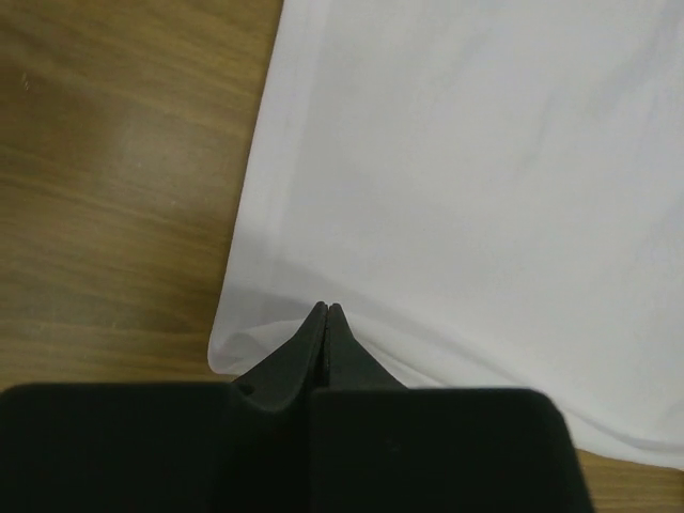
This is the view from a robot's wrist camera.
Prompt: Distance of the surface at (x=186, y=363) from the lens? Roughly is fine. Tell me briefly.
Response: The surface at (x=186, y=363) sits about 0.17 m away.

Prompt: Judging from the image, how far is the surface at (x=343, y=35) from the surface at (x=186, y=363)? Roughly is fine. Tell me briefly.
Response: Around 0.16 m.

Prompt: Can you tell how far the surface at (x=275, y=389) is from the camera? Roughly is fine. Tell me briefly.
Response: The camera is 0.08 m from the surface at (x=275, y=389).

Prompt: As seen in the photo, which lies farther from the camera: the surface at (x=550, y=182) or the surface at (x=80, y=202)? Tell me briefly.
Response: The surface at (x=550, y=182) is the more distant one.

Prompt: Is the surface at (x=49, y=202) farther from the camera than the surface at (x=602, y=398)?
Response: Nope

